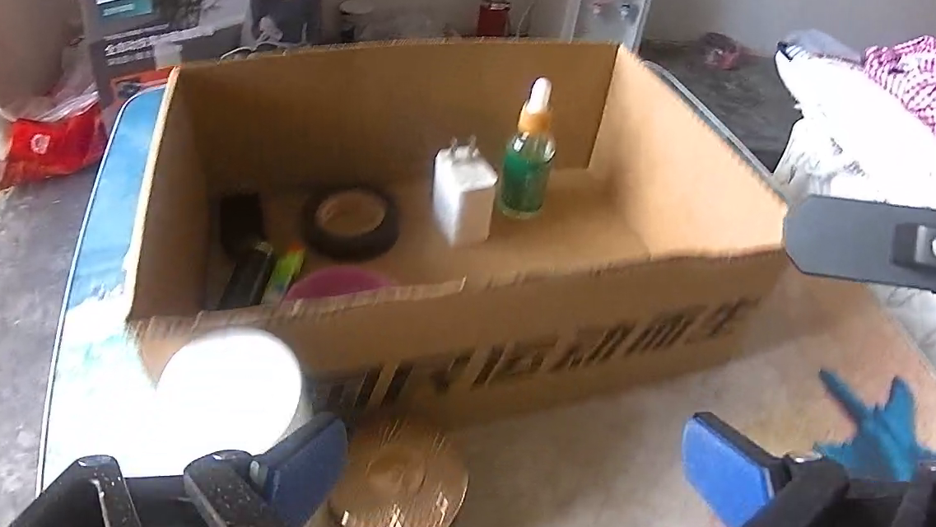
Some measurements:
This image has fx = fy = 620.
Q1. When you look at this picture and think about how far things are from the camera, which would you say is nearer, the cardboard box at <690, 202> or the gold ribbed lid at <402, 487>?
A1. gold ribbed lid

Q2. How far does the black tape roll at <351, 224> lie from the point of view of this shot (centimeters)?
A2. 40.4

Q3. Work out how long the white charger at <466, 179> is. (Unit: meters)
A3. 0.068

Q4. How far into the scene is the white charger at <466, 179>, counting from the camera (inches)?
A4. 15.3

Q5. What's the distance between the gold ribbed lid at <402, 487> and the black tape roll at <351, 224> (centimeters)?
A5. 21.3

